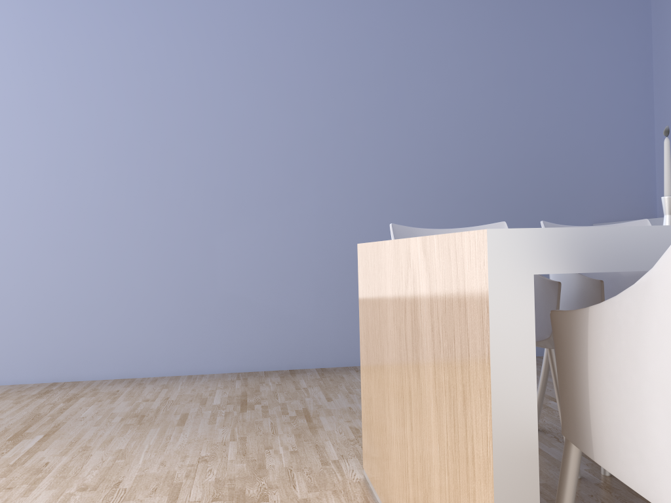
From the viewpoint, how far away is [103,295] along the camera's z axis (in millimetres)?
3331

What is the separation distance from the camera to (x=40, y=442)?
221 cm

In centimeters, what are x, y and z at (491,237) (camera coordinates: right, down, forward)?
(22, -2, 82)

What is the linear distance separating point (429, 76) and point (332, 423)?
7.46 feet

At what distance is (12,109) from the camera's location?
10.7 ft

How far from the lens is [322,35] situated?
3528mm

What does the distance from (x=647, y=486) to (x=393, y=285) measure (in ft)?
2.36

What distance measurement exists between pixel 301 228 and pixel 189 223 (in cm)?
66

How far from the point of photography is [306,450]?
6.70 feet

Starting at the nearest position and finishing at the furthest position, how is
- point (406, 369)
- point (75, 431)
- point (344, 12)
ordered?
point (406, 369) → point (75, 431) → point (344, 12)

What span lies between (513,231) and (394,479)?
0.82 meters

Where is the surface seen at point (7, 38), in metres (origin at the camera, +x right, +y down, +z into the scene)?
(-1.84, -1.20, 3.27)

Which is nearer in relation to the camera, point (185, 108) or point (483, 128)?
point (185, 108)

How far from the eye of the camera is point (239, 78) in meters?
3.45

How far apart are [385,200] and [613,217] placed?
1.53m

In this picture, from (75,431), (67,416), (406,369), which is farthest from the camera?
(67,416)

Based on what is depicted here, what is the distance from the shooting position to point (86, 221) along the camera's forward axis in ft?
10.9

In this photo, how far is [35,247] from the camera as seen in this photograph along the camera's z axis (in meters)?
3.28

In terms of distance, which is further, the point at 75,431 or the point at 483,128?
the point at 483,128

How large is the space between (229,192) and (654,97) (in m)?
2.85

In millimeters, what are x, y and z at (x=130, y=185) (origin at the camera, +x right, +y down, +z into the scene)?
(-1183, -384, 3357)

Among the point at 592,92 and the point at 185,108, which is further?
the point at 592,92

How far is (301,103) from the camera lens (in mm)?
3505
